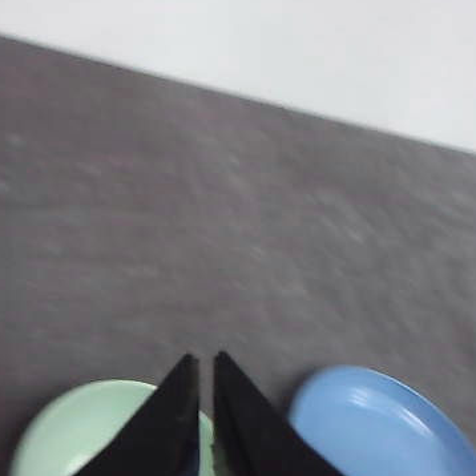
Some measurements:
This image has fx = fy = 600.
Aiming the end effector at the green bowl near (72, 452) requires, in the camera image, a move down.
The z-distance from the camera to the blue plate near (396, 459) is 0.508 m.
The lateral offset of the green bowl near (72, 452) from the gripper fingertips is 0.084 m to the left.
